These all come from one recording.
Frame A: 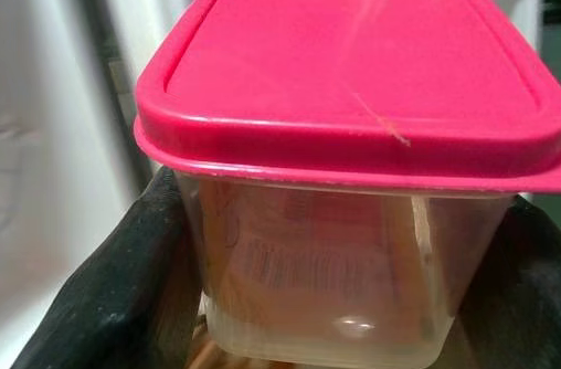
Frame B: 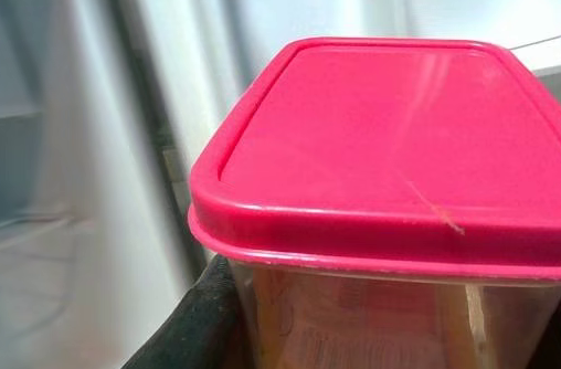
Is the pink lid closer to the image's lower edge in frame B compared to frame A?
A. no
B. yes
B. yes
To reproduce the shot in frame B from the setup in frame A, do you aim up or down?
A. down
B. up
B. up
